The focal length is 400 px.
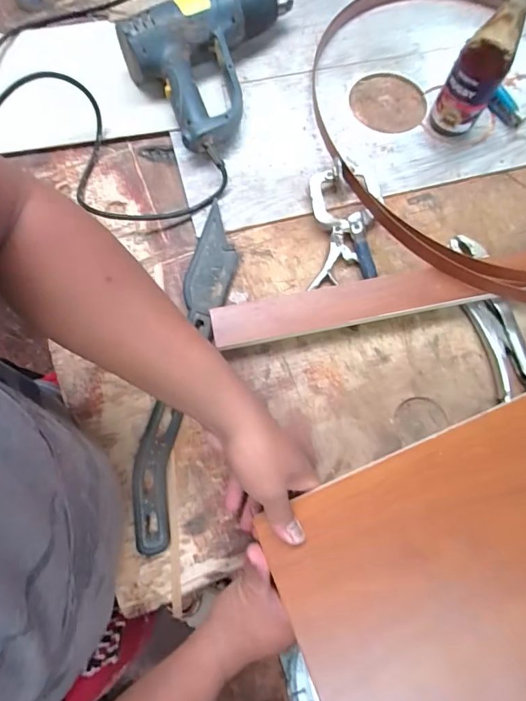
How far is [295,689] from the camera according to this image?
0.649m

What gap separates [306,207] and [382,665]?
48.0 cm

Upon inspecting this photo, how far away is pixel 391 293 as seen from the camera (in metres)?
0.460

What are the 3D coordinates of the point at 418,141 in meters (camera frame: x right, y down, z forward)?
(0.216, -0.292, 0.553)

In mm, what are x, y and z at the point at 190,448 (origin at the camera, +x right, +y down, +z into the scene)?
(-79, 106, 445)

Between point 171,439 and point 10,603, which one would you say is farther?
point 171,439

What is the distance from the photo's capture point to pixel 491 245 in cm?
52.0

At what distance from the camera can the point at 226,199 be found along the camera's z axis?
52.2cm

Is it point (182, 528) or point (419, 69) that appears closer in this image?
point (182, 528)

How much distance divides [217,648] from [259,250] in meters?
0.412

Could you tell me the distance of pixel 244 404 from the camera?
0.318 meters

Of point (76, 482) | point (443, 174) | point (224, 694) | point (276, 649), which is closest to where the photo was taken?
point (76, 482)

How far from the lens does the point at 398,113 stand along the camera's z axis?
0.574m

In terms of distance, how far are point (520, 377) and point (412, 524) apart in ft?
0.736

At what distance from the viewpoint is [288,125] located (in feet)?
1.827

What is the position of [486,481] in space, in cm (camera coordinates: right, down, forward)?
(20.0, 11.7, 36.9)

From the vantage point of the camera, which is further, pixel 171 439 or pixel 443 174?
pixel 443 174

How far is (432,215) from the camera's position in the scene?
1.739 feet

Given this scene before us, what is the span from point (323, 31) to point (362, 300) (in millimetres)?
450

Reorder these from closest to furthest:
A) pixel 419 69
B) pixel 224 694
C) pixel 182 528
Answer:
pixel 182 528 → pixel 419 69 → pixel 224 694

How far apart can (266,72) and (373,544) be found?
2.066 ft

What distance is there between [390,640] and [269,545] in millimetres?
118

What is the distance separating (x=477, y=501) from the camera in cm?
36.5
